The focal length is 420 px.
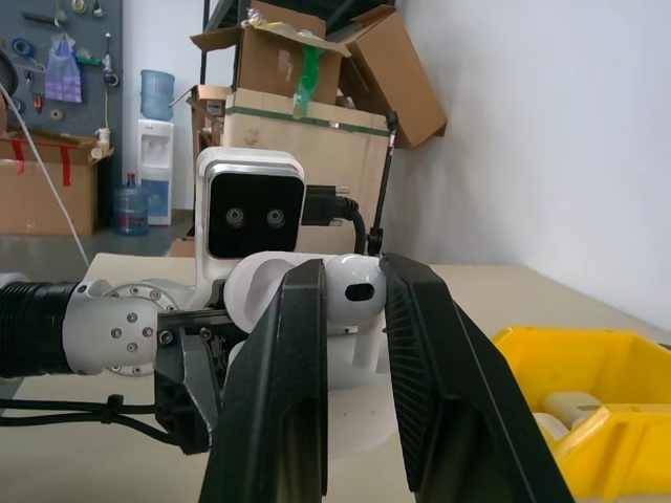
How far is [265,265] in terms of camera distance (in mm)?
153

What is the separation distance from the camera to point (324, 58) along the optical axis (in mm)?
1054

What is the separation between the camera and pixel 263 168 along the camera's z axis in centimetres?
17.3

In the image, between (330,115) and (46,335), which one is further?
(330,115)

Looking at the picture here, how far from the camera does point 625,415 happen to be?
0.892 ft

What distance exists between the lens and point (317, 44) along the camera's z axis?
100.1 cm

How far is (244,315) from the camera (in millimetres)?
146

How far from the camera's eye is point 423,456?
65 millimetres

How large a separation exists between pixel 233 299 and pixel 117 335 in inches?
5.01

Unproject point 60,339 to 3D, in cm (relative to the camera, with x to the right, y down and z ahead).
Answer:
(-15.5, 5.0, 23.3)

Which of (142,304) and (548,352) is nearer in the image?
(142,304)

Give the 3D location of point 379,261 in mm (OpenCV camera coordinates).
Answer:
(12, 2, 101)

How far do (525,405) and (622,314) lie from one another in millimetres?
844

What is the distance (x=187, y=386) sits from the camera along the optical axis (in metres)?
0.13

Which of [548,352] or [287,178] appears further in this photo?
[548,352]

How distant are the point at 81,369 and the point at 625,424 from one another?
1.161ft

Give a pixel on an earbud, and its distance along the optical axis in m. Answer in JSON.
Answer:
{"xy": [355, 297], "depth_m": 0.097}

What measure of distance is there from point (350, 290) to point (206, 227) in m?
0.10
